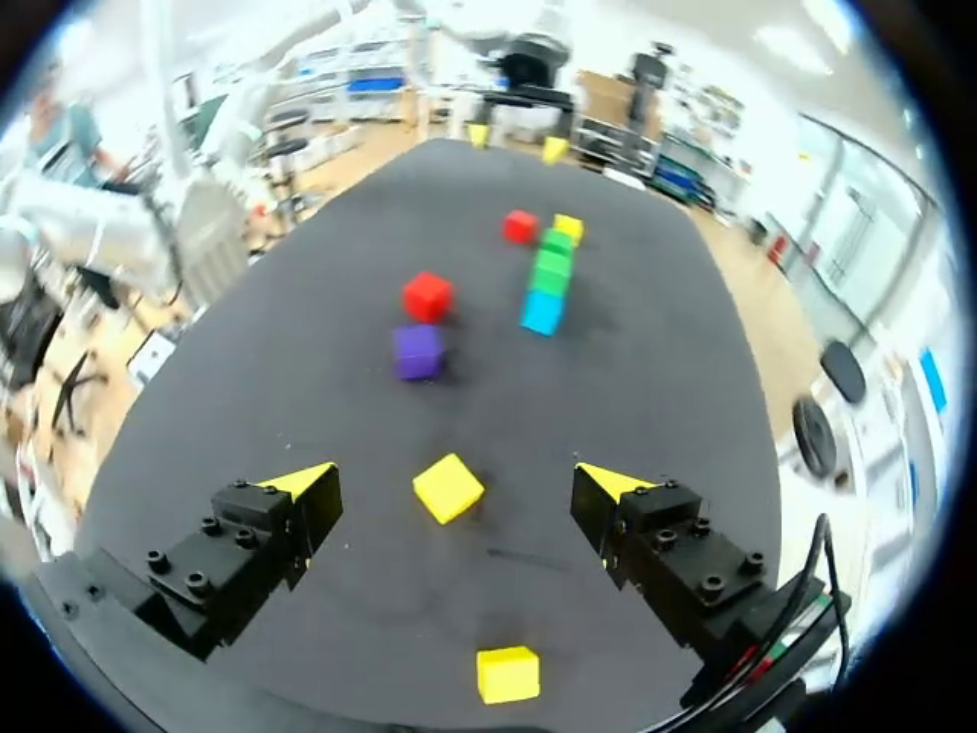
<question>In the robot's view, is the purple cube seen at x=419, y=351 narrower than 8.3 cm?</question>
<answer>yes</answer>
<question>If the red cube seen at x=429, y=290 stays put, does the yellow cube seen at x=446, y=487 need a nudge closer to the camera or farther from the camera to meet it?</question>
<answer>farther</answer>
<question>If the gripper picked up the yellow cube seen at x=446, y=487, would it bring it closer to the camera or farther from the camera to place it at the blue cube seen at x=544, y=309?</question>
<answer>farther</answer>
